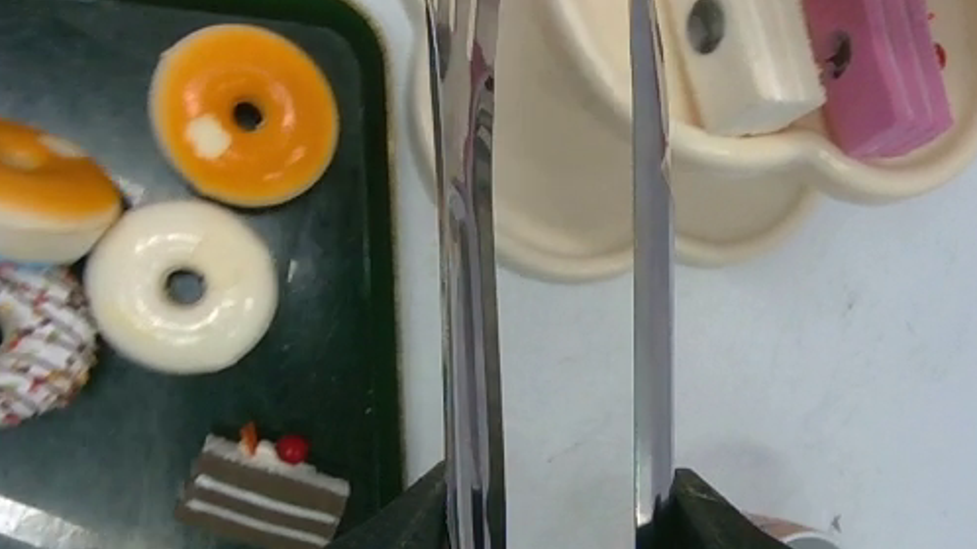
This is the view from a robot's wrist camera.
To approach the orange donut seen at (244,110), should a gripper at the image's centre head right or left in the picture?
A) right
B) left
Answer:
B)
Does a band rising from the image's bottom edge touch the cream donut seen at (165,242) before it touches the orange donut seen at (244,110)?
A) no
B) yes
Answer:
B)
